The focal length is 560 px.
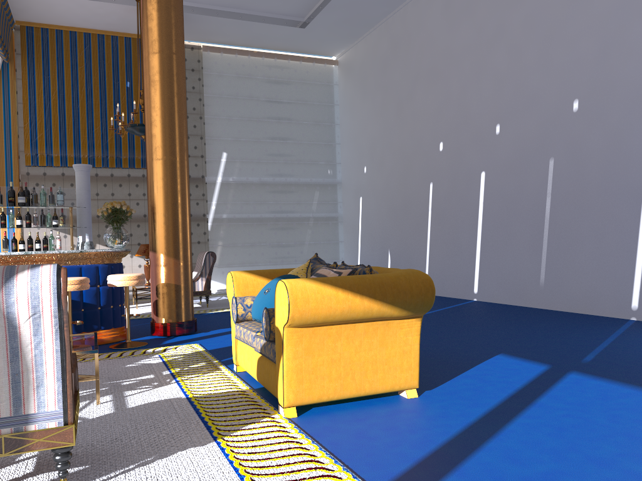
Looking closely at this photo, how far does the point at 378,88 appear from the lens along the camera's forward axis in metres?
12.3

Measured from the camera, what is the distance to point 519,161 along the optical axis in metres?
8.37

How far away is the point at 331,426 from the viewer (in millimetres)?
3140

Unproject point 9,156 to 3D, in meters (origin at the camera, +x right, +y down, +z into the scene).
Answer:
(-6.65, -1.84, 11.43)

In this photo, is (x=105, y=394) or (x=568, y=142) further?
(x=568, y=142)

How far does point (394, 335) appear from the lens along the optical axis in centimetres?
357

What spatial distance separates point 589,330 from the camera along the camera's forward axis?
606 cm

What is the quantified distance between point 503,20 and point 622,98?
8.70 ft

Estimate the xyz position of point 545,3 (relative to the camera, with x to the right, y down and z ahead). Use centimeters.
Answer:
(298, -341, 780)

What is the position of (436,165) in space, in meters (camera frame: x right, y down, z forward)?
(1.92, -1.52, 10.38)

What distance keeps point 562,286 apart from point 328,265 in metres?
4.83

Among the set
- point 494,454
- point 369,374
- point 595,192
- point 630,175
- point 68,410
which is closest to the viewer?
point 68,410

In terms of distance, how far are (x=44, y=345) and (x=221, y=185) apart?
11.1 meters

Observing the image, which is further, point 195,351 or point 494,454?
point 195,351

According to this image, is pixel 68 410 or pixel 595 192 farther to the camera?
pixel 595 192

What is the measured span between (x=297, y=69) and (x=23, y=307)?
12587 mm

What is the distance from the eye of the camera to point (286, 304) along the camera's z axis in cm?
317

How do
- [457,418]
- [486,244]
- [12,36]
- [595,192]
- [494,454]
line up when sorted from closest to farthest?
[494,454] < [457,418] < [595,192] < [486,244] < [12,36]

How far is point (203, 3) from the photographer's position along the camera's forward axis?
11.4m

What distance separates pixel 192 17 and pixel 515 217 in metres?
7.78

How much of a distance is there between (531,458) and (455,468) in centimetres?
38

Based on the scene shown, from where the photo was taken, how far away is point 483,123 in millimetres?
9099

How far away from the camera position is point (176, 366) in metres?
4.88
